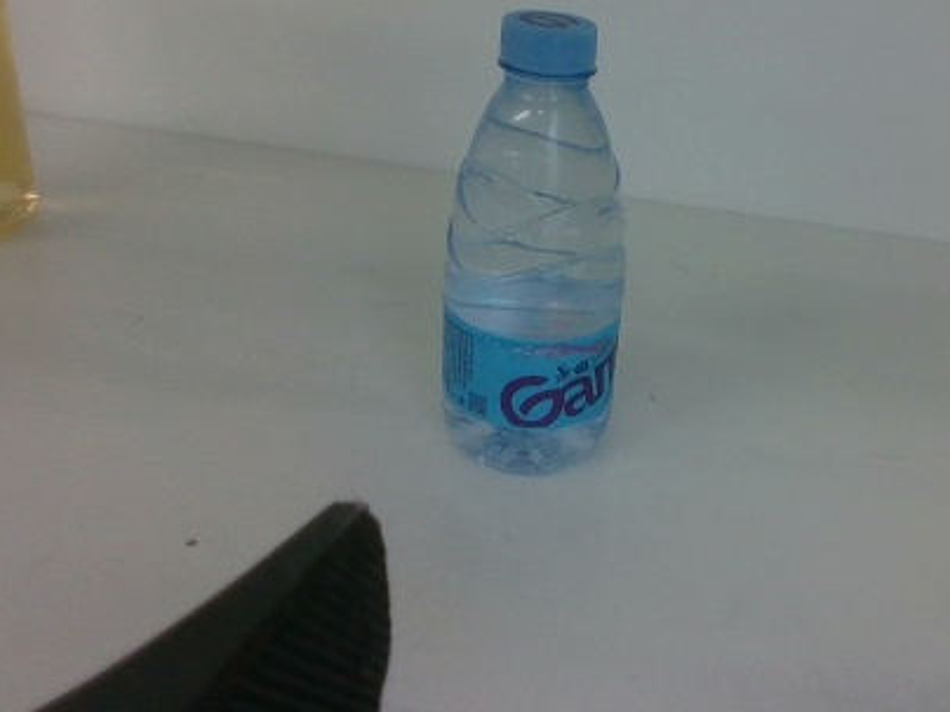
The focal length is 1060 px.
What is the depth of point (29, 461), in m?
0.389
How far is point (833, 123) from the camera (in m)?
0.637
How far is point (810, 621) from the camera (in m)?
0.365
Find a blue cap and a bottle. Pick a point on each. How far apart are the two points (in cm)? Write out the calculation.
Blue cap: at (546, 38), depth ≈ 34.7 cm
Bottle: at (534, 222), depth ≈ 36.2 cm
Difference across the image ≈ 5.9 cm
Depth difference = 36.2 − 34.7 = 1.5 cm
Straight-line distance = √(difference across the image² + depth difference²) = √(5.9² + 1.5²) = 6.1 cm
